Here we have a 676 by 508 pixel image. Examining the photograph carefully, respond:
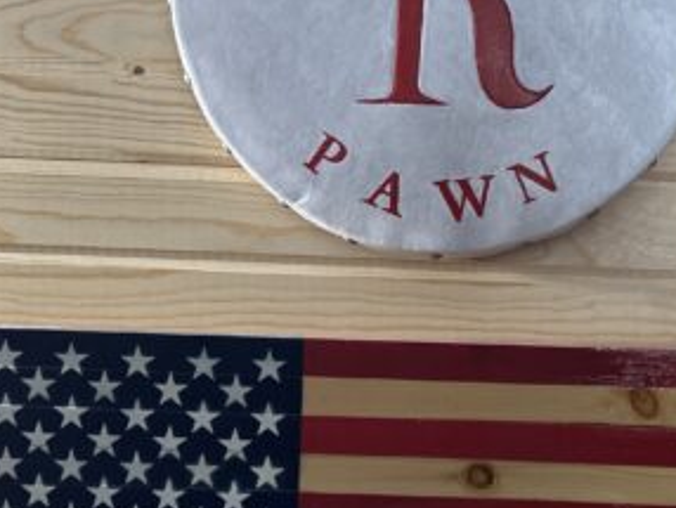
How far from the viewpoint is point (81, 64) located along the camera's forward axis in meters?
1.52

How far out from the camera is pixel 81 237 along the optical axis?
152 cm

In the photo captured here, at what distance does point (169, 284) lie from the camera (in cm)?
152

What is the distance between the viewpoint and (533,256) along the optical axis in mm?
1489

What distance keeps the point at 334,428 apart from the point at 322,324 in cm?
10

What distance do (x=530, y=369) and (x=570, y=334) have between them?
0.19 ft

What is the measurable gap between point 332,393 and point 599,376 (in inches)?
10.3

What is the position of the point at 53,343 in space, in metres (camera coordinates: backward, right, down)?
(-1.50, -0.28, 0.09)

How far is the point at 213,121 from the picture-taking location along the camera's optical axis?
146 centimetres

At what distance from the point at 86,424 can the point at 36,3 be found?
42 centimetres

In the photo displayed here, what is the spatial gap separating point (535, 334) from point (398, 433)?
17 cm

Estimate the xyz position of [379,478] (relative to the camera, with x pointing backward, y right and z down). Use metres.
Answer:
(-1.49, 0.04, 0.22)

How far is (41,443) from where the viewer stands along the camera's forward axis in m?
1.50

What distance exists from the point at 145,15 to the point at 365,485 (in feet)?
1.67

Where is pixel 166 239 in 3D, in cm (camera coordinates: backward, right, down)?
(-152, -17, -1)

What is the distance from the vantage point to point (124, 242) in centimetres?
152

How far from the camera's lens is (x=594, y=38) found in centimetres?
142

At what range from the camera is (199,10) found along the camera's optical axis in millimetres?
1449
